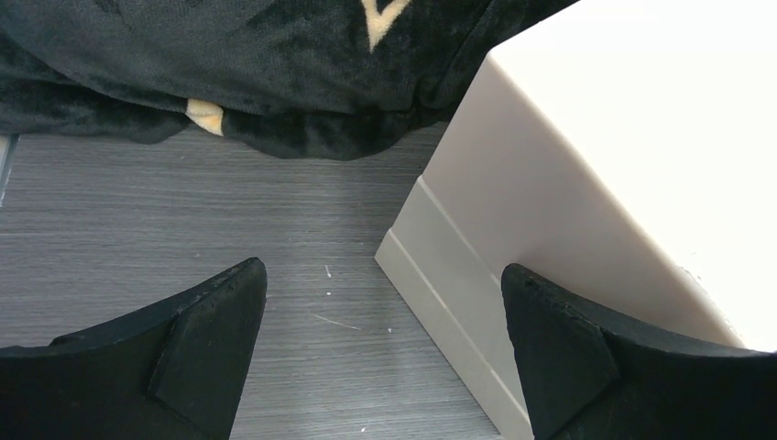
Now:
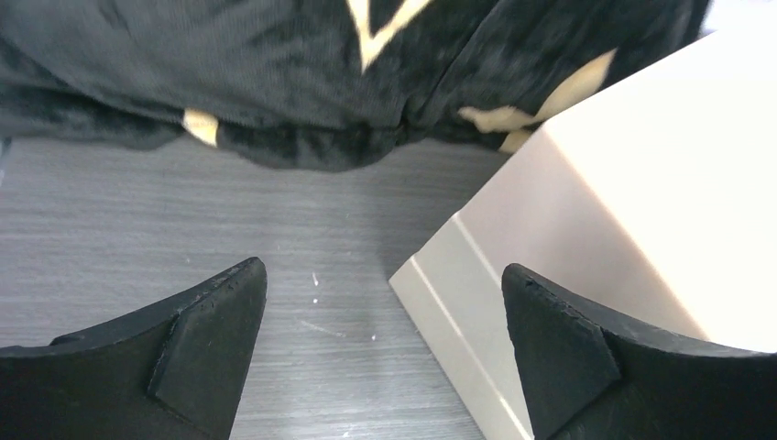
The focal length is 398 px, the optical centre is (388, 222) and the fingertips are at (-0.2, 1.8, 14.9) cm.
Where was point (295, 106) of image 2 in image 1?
[301, 91]
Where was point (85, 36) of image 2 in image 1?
[79, 25]
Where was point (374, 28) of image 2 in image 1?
[381, 4]
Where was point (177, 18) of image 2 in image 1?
[171, 1]
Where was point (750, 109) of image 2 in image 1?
out of view
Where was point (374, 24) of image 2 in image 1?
[380, 1]
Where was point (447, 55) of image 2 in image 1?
[461, 29]
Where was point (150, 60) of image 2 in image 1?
[148, 47]
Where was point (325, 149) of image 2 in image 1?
[335, 136]
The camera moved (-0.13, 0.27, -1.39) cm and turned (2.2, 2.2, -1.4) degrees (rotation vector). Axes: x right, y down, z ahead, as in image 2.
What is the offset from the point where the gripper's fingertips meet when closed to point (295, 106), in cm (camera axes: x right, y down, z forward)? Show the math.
Same point in image 1: (301, 91)
Lens distortion: small
Corrected for the turn = (301, 91) rotated by (-2.2, -2.2, 1.4) degrees = (289, 104)
Shift in x = 289 − 295 = -6 px, too small to triangulate
Estimated depth ≈ 30.1 cm
Right of the camera = (x − centre x) × depth / focal length = (295 − 388) × 30.1 / 398 = -7.0 cm
Down from the camera = (y − centre y) × depth / focal length = (106 − 222) × 30.1 / 398 = -8.8 cm
Offset = (right, down, depth) − fingertips = (-7.0, -8.8, 30.1) − (-0.2, 1.8, 14.9) = (-6.8, -10.6, 15.2) cm
Would the fingertips close on that exact spot? no
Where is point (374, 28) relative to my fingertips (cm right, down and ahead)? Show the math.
Same point in image 1: (381, 4)
Lens distortion: small
Corrected for the turn = (381, 4) rotated by (-2.2, -2.2, 1.4) degrees = (371, 23)
Shift in y = 23 − 28 = -5 px, too small to triangulate
Estimated depth ≈ 25.4 cm
Right of the camera = (x − centre x) × depth / focal length = (374 − 388) × 25.4 / 398 = -0.9 cm
Down from the camera = (y − centre y) × depth / focal length = (28 − 222) × 25.4 / 398 = -12.4 cm
Offset = (right, down, depth) − fingertips = (-0.9, -12.4, 25.4) − (-0.2, 1.8, 14.9) = (-0.7, -14.2, 10.5) cm
Would the fingertips close on that exact spot? no
